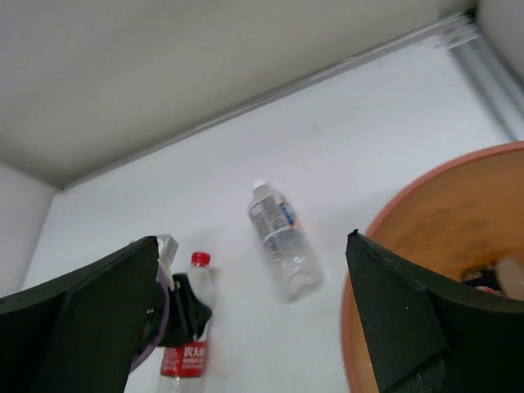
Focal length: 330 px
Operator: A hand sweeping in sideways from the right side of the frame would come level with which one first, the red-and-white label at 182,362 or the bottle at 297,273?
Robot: the bottle
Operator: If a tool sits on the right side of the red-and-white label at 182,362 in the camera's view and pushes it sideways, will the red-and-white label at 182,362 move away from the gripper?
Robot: yes
